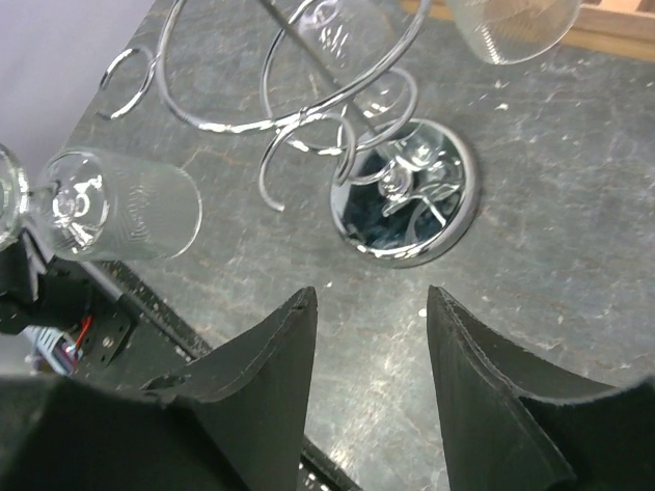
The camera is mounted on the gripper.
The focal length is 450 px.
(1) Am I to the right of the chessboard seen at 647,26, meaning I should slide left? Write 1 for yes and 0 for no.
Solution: 0
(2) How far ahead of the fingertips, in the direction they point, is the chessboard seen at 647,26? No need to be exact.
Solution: Around 11 in forward.
